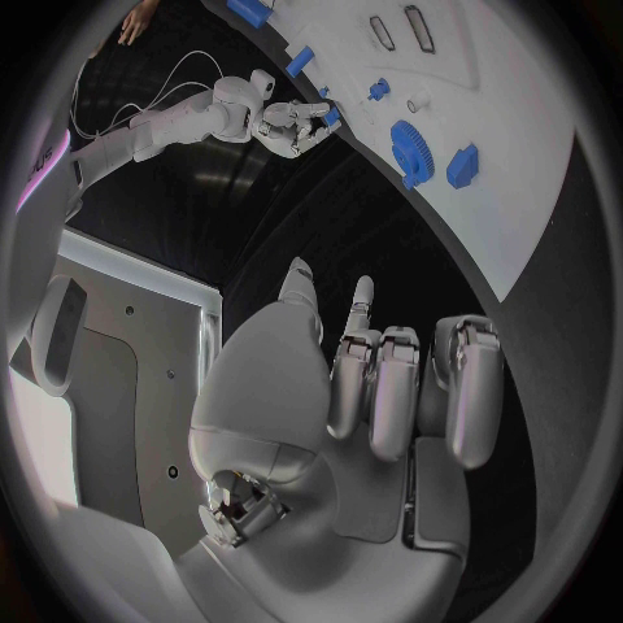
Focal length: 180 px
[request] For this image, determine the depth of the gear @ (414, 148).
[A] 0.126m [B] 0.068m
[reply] A
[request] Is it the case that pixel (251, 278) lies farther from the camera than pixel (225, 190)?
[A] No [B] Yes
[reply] B
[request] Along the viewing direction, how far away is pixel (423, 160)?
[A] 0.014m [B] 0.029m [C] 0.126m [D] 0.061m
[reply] C
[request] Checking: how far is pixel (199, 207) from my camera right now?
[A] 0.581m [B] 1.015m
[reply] B
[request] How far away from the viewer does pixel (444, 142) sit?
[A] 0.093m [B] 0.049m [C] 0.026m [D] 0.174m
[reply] A
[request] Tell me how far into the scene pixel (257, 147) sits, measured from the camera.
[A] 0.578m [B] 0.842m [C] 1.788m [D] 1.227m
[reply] B
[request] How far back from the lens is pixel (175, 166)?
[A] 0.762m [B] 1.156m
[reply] A
